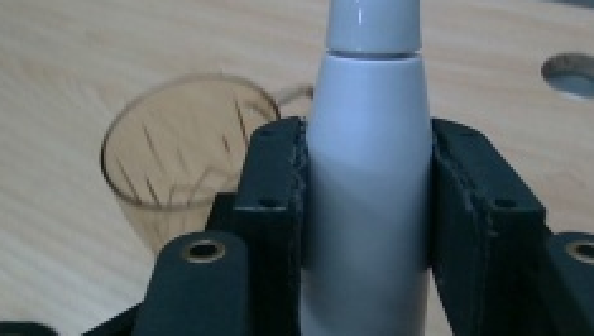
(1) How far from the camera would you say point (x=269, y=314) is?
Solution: 8.0 cm or so.
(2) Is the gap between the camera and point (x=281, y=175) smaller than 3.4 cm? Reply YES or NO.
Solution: NO
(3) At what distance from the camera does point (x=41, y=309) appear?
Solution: Close to 30.4 cm.
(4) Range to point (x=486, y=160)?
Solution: Point (x=486, y=160) sits about 8.8 cm away.
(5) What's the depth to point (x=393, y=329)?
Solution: It's 9.7 cm away.
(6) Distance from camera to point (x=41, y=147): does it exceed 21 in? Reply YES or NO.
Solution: NO
